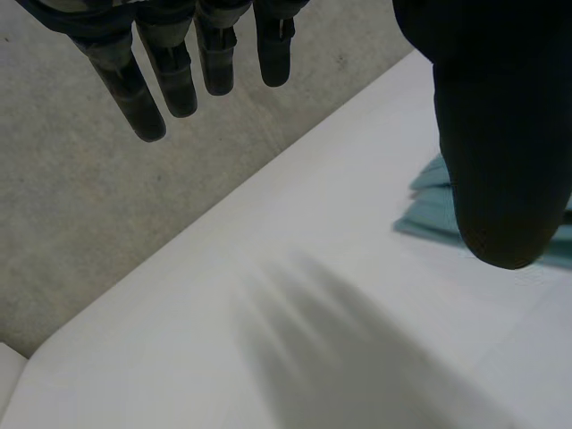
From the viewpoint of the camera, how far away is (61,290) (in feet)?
1.95

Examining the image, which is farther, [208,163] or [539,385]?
[208,163]

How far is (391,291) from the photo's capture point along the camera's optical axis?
26.6 centimetres

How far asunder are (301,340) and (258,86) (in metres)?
0.50

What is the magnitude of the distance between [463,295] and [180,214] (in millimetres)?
521

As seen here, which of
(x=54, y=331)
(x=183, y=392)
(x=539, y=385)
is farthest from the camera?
(x=54, y=331)

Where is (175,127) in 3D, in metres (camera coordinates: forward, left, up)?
(0.605, 0.192, 0.156)

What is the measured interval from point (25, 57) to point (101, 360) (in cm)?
44.1

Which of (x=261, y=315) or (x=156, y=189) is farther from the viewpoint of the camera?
(x=156, y=189)

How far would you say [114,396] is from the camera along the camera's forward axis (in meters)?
0.36

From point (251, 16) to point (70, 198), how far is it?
438 mm

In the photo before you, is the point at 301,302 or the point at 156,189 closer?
the point at 301,302

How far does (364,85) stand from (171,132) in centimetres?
40.3

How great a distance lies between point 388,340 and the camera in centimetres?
23.5

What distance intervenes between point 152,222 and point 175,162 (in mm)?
115

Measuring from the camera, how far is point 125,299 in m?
0.54

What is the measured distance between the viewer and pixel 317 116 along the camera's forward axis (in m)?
0.70

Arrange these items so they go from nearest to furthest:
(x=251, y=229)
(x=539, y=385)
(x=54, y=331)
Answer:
(x=539, y=385) < (x=251, y=229) < (x=54, y=331)

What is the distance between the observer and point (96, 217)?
0.59m

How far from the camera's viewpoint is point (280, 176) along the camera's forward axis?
0.59 m

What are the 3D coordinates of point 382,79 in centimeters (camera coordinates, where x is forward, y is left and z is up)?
(71.1, -19.4, 28.2)

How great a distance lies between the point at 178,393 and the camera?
31.0cm

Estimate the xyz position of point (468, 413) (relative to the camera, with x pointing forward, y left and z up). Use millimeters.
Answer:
(176, -92, -99)
